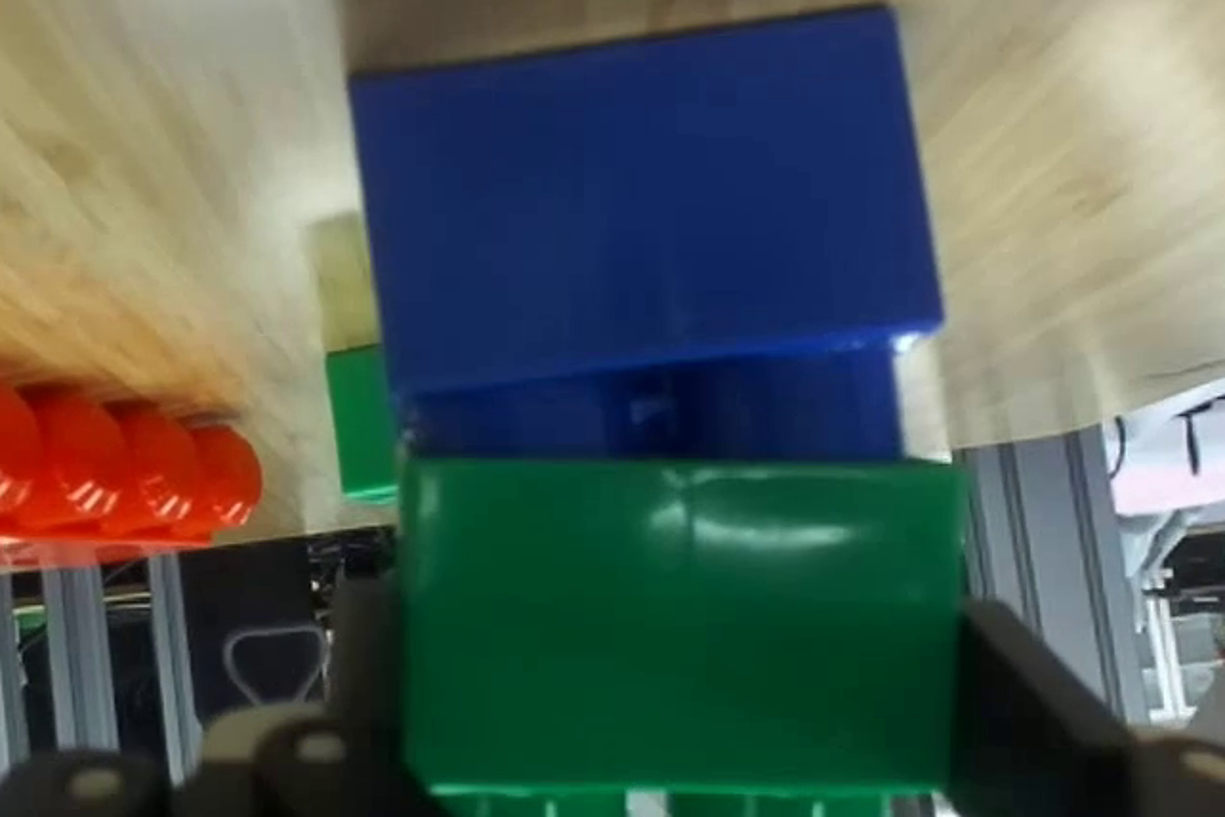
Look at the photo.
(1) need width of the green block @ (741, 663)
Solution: The green block @ (741, 663): about 3.5 cm.
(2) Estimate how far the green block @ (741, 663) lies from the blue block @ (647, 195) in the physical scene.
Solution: Around 5.3 cm.
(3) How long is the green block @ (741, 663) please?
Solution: Around 5.9 cm long.
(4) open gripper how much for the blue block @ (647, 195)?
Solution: Close to 3.6 cm.
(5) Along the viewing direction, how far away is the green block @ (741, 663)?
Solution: Looks like 14.9 cm.
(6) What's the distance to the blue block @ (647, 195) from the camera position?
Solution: Approximately 15.7 cm.
